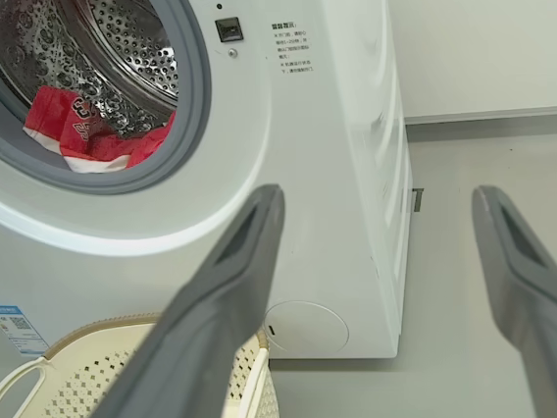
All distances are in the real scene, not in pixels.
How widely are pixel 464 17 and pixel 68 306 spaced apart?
820mm

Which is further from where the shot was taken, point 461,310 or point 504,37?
point 504,37

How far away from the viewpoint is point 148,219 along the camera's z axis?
58.3 centimetres

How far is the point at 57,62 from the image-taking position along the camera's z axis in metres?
0.626

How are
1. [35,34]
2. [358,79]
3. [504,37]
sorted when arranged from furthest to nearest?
[504,37]
[35,34]
[358,79]

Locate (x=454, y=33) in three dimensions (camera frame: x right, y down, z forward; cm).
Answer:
(34.3, -34.7, 89.6)

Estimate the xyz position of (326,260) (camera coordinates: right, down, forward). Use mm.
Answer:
(53, 56, 535)

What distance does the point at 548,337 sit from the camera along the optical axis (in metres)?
0.074

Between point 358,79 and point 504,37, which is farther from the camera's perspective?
point 504,37

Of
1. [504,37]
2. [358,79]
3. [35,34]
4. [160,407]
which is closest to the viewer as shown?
[160,407]

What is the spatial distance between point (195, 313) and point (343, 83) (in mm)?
381

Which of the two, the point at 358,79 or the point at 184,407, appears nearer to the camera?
the point at 184,407

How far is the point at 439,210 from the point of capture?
0.876 metres

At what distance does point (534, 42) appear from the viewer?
85.5 centimetres

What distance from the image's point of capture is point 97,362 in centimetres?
64.7

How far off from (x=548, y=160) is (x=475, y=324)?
481 millimetres

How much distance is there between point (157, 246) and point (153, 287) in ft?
0.202

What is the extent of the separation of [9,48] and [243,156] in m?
0.315

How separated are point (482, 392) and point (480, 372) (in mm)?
31

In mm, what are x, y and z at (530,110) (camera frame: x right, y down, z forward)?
(521, -207, 930)

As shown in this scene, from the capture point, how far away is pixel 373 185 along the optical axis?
514mm

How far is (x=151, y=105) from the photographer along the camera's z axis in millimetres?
627

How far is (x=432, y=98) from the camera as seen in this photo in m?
0.981
